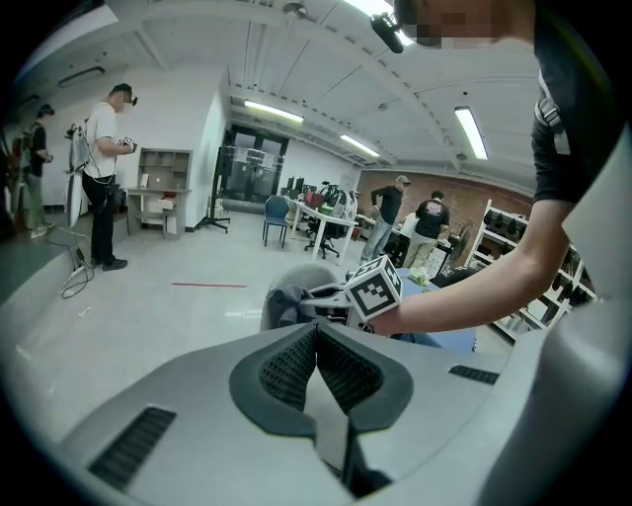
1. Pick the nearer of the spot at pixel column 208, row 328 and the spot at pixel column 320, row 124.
spot at pixel column 208, row 328
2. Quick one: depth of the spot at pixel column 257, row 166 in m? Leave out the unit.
4.32
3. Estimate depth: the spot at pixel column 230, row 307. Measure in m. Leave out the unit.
1.11
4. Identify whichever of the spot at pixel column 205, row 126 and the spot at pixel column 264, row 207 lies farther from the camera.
spot at pixel column 264, row 207
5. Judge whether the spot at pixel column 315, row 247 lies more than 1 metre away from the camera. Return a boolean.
true
